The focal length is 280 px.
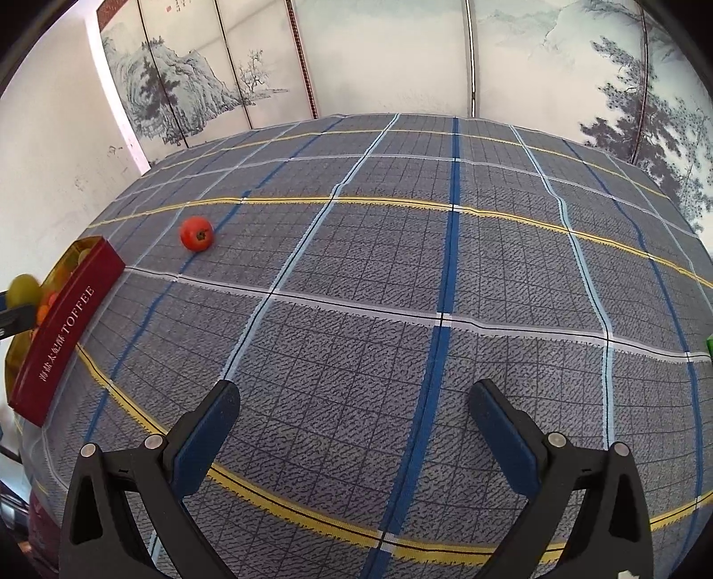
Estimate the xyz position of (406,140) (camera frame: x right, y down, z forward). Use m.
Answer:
(0.067, -0.212, 0.309)

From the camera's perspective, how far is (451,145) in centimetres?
28.7

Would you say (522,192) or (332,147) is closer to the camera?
(522,192)

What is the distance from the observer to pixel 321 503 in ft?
0.297

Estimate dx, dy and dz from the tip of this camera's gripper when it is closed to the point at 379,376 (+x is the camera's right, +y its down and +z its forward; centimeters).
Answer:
(1.0, -0.2, -0.5)

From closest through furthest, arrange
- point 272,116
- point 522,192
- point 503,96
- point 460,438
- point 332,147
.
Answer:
1. point 460,438
2. point 522,192
3. point 332,147
4. point 503,96
5. point 272,116

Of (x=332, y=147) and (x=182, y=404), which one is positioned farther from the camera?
(x=332, y=147)

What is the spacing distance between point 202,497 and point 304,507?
0.054 meters

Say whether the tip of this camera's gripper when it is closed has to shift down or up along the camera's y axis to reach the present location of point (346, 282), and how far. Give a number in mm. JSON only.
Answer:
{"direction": "up", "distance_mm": 49}

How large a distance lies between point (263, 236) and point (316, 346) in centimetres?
11.8

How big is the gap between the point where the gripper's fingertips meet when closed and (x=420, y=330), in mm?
40

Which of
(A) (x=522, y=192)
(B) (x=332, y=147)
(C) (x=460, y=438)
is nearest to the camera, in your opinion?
(C) (x=460, y=438)

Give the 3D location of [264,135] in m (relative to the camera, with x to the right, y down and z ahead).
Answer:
(-0.180, -0.335, 0.453)

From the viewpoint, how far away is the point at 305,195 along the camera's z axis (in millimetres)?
241

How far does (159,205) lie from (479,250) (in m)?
0.442

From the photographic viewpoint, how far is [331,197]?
0.232 metres

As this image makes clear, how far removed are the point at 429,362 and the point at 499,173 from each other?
0.739 feet

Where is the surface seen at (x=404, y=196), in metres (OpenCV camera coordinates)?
(0.042, -0.089, 0.216)

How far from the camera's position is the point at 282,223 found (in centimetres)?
21.8

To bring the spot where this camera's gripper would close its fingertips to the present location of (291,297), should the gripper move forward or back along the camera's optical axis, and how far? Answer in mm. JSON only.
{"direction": "forward", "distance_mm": 34}

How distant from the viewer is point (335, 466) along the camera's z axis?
0.100m

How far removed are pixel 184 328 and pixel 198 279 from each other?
48 millimetres

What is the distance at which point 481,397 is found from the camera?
0.312 ft

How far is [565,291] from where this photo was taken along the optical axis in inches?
5.29

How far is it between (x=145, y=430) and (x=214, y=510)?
0.070 metres

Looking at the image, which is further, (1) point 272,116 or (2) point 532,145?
(1) point 272,116

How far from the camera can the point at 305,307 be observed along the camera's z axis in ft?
0.513
